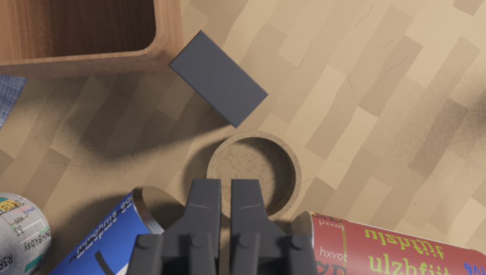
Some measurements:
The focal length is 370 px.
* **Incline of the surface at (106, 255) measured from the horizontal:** 31°
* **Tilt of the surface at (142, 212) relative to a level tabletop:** 56°
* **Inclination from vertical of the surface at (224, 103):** 90°
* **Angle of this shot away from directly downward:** 5°
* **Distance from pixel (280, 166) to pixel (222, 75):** 0.100m
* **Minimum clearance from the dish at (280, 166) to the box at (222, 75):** 0.006m
